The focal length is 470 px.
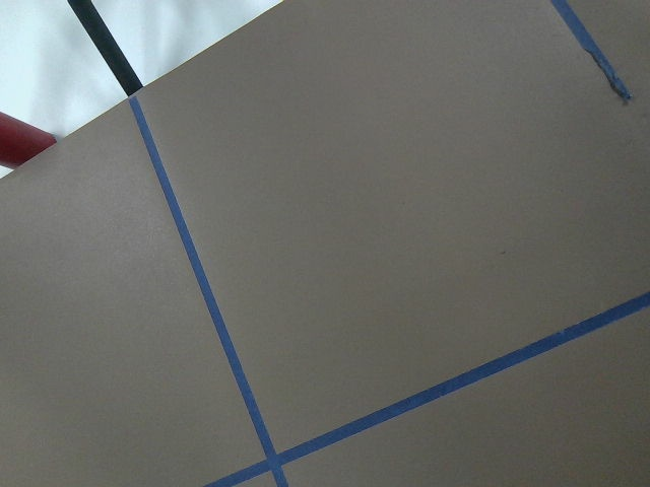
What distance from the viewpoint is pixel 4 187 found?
0.537 meters

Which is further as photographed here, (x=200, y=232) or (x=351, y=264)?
(x=200, y=232)

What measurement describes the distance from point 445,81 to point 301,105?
0.444ft

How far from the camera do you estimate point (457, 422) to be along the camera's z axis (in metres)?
0.386

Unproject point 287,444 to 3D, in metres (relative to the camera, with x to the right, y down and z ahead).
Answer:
(-0.033, 0.176, 0.419)

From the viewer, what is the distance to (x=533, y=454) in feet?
1.210

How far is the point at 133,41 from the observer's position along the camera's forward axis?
0.642m

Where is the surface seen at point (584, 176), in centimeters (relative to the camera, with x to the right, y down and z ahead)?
(21.1, -5.7, 38.4)

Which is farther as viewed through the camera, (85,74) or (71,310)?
(85,74)

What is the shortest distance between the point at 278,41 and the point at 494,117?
22.3 cm

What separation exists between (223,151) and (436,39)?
22.7 centimetres

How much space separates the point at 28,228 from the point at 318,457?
39.6 centimetres

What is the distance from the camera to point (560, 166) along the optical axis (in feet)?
1.280

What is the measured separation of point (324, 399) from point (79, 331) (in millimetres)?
267

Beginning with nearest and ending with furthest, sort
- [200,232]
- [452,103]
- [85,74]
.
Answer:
1. [452,103]
2. [200,232]
3. [85,74]

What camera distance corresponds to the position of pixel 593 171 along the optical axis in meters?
0.383

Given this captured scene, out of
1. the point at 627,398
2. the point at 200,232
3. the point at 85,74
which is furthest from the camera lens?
the point at 85,74

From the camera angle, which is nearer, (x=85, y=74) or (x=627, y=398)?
(x=627, y=398)

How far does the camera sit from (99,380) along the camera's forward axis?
474 mm

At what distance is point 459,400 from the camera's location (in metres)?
0.388

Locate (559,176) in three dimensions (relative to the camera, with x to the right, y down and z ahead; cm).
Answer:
(19.3, -5.8, 38.9)

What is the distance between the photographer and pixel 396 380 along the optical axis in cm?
40.2

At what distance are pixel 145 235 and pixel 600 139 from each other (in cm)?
42.6
